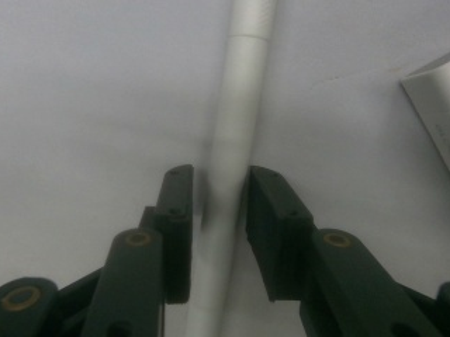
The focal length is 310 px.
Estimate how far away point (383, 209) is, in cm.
10.5
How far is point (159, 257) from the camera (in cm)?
6.1
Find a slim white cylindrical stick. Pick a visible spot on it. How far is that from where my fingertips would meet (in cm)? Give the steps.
Where the fingertips would meet: at (217, 186), depth ≈ 11.2 cm
Slim white cylindrical stick: at (252, 14), depth ≈ 9.8 cm
Ahead = object depth - fingertip depth = 9.8 - 11.2 = -1.4 cm
Right of the fingertips ≈ 1.0 cm
Down from the fingertips ≈ -5.6 cm
Total distance = sqrt(ahead^2 + right^2 + down^2) = sqrt((-1.4)^2 + 1.0^2 + (-5.6)^2) = 5.9 cm
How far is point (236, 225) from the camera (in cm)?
11.3
